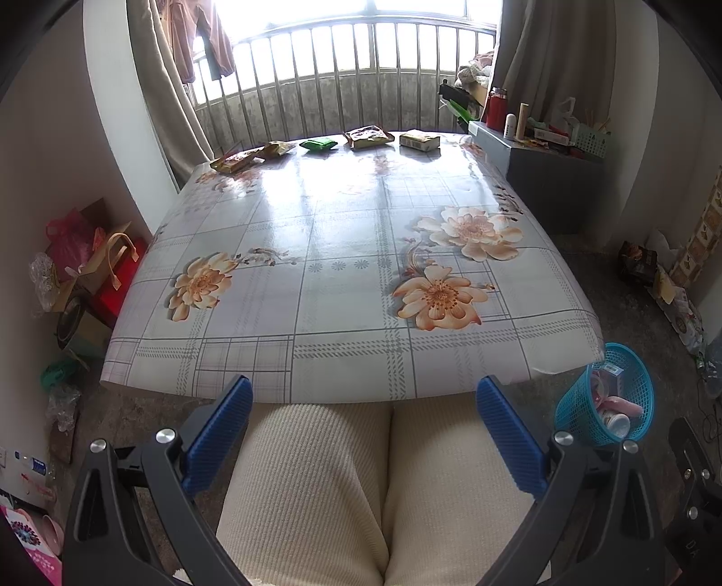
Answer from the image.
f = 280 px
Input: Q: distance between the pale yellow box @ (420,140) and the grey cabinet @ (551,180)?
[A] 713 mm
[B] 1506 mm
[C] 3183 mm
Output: [A] 713 mm
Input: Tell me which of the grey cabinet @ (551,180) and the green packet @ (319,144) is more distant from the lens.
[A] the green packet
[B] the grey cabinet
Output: [B] the grey cabinet
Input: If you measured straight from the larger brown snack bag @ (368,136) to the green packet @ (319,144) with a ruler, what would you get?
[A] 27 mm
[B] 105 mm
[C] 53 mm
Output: [B] 105 mm
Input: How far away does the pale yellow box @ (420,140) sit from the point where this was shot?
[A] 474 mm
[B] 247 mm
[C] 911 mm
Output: [A] 474 mm
